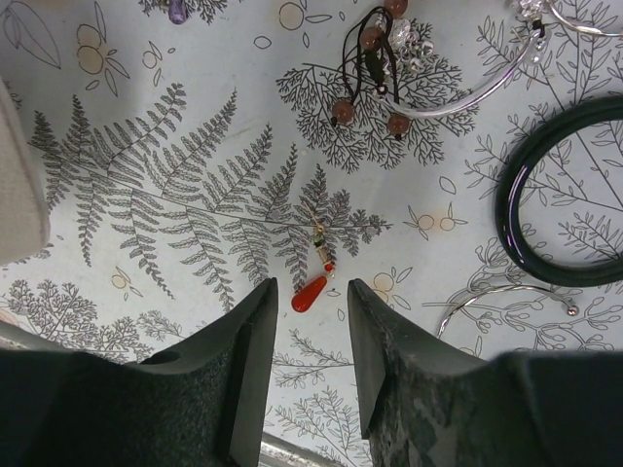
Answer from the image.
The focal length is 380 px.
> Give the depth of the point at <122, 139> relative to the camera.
approx. 16.0 centimetres
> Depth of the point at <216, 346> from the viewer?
approx. 8.0 centimetres
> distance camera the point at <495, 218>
approx. 15.7 centimetres
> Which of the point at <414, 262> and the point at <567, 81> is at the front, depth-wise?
the point at <567, 81>
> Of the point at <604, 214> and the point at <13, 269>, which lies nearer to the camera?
the point at <604, 214>
